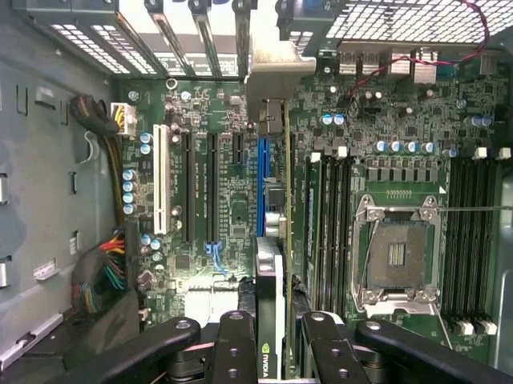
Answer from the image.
the motherboard depth estimate:
259 mm
the bare CPU socket depth estimate:
269 mm
the gpu depth estimate:
133 mm
estimated width of the bare CPU socket:
48 mm
